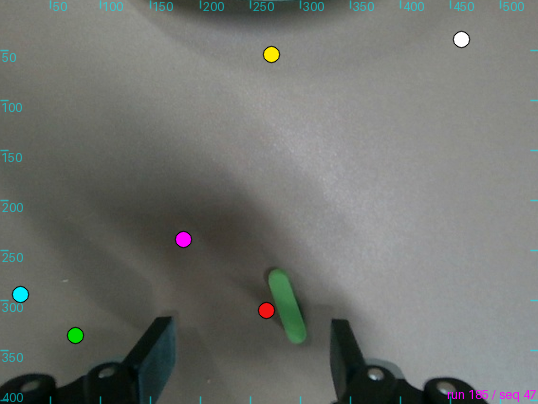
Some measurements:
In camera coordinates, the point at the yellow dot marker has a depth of 16.0 cm.
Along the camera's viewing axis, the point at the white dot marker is 16.3 cm out.
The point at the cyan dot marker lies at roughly 16.3 cm from the camera.
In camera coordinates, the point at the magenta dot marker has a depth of 16.3 cm.
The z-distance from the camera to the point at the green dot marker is 16.4 cm.
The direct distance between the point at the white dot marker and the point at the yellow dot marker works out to 8.7 cm.
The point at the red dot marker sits 16.6 cm from the camera.
